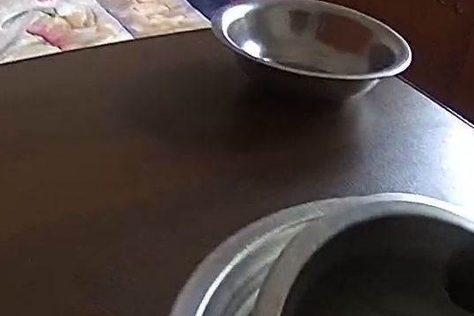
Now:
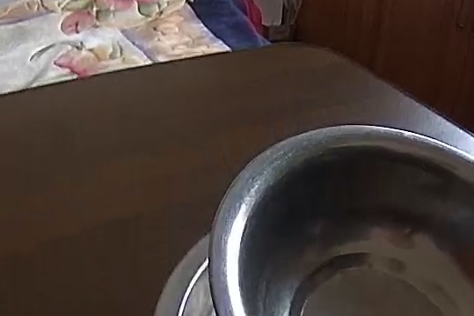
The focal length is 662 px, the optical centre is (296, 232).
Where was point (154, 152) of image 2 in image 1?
[136, 135]
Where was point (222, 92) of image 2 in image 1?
[207, 70]
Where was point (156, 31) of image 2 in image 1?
out of view
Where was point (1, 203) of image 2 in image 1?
out of view
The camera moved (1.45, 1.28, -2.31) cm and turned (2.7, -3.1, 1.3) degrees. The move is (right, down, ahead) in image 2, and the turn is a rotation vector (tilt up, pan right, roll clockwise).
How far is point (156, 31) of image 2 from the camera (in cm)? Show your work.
Same point in image 1: out of view, so can't triangulate
Depth by eye ~ 122.0 cm
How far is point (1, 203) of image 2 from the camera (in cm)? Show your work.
Same point in image 1: out of view, so can't triangulate
Depth by eye ~ 33.3 cm
